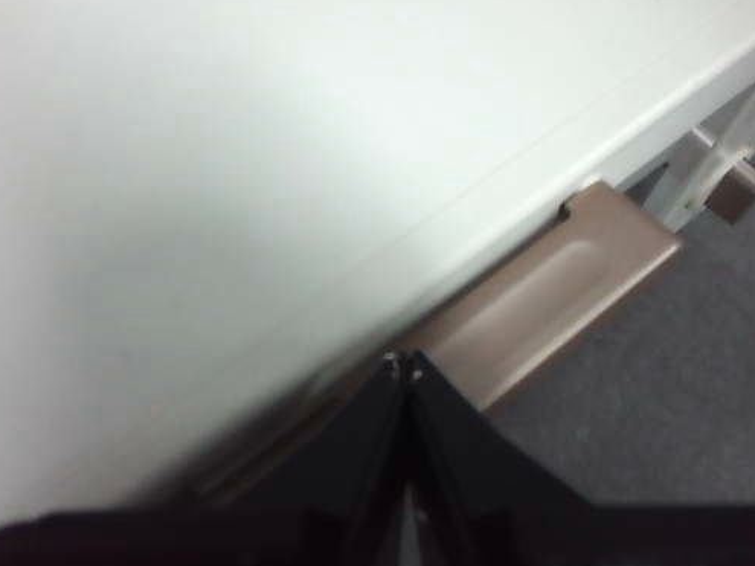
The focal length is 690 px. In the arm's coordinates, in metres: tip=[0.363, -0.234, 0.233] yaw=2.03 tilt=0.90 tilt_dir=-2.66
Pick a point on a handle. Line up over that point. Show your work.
Handle: at (557, 296)
Going straight down, the gripper lands at: (414, 425)
Error right in the picture ≈ 0.034 m
Error up in the picture ≈ 0.035 m
Picture right, in the arm's axes = (cos(yaw), sin(yaw)) = (cos(2.03), sin(2.03)) = (-0.443, 0.896)
Picture up, in the arm's axes = (-sin(yaw), cos(yaw)) = (-0.896, -0.443)
Move = error right * picture right + error up * picture up = 0.034 * (-0.443, 0.896) + 0.035 * (-0.896, -0.443) = (-0.046, 0.015) m
Target = tip + move = (0.363, -0.234) + (-0.046, 0.015) = (0.317, -0.219) m
Length of the move = sqrt((-0.046)^2 + 0.015^2) = 0.048 m
Lined up before moving (within 0.02 m)? 0.048 >= 0.02, so no
